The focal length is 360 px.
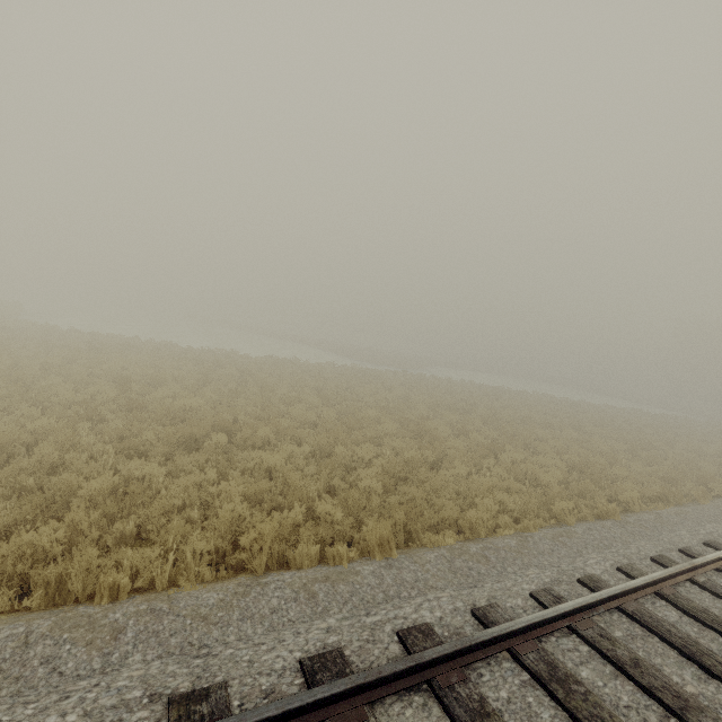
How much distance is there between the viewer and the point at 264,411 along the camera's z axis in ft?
41.0

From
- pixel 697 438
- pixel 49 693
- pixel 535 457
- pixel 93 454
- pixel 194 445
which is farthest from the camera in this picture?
pixel 697 438

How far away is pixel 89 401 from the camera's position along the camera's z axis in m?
10.3

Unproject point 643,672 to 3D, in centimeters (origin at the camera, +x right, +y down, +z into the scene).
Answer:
(302, 333, 386)

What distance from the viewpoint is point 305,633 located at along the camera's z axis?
3.75m

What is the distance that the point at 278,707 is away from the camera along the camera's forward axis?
8.95ft

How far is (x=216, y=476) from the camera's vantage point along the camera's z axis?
23.6 ft

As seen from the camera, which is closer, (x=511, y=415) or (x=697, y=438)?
(x=511, y=415)

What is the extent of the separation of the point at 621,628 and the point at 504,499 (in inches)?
153

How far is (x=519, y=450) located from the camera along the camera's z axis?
13.1 metres

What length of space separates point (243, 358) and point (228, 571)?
66.8ft

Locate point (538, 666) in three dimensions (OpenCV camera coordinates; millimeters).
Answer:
(1826, 3137, 3711)

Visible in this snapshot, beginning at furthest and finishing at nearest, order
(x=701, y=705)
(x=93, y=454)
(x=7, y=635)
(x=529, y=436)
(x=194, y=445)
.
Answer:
(x=529, y=436), (x=194, y=445), (x=93, y=454), (x=701, y=705), (x=7, y=635)

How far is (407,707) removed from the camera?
10.3ft

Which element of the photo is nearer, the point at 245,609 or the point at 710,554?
the point at 245,609

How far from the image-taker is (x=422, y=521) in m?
6.82

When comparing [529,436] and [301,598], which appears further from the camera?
[529,436]

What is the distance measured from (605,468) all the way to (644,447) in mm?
7823

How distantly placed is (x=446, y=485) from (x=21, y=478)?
8.37 metres

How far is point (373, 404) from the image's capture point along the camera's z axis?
1733 cm
